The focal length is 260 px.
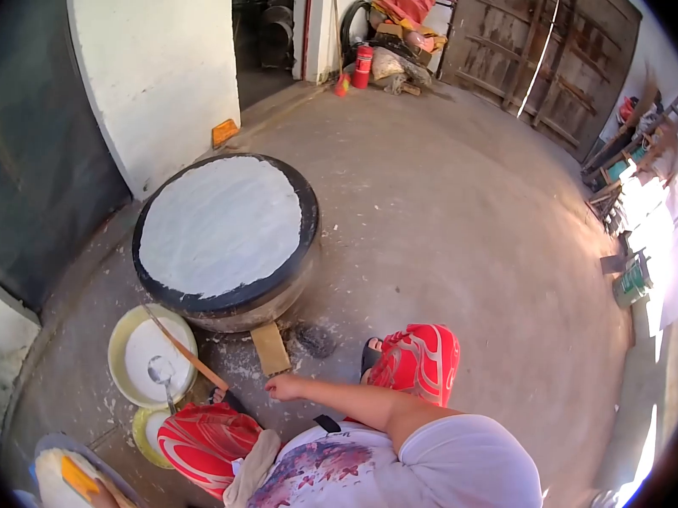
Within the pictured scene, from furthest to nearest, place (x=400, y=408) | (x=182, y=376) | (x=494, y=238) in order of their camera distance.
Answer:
(x=494, y=238) → (x=182, y=376) → (x=400, y=408)

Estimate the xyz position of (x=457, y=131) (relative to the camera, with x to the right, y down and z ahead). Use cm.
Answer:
(100.7, -100.0, 183.9)

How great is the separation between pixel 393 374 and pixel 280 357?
0.383 m

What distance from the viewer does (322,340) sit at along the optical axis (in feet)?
2.686

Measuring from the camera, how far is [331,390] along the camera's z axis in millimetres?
427

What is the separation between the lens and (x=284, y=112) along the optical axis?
63.95 inches

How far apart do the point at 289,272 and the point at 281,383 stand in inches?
10.72

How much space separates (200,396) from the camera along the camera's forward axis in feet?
2.188

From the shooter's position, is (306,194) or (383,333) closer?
(306,194)

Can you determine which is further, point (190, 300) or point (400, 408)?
point (190, 300)

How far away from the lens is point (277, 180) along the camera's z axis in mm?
792

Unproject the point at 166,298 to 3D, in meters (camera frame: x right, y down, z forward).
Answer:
(-0.436, 0.119, 0.551)

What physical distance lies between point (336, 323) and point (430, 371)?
487 millimetres

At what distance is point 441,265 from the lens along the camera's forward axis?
1.113m

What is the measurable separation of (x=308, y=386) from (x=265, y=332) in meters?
0.292

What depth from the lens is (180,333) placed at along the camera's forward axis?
2.122 ft

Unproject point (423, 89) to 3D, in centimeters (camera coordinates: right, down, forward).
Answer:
(85.1, -159.3, 209.1)

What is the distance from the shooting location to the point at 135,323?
0.625 meters

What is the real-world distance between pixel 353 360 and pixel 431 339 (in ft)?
1.392

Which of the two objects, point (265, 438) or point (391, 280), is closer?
point (265, 438)

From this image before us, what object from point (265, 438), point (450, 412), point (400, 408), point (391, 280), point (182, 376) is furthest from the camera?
point (391, 280)

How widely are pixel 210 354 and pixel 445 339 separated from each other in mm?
724

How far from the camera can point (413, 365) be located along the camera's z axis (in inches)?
17.54
